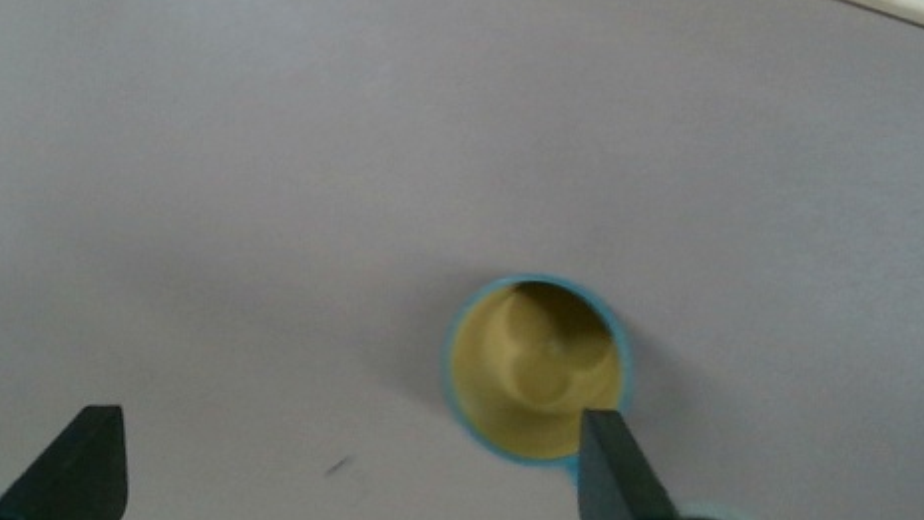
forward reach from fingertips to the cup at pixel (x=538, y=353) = 256 millimeters
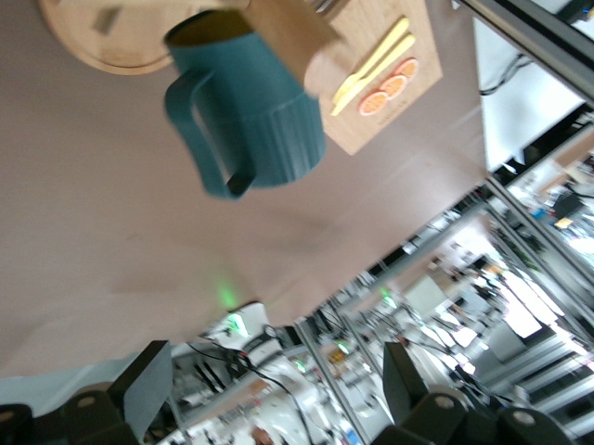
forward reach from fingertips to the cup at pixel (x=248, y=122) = 45 millimeters
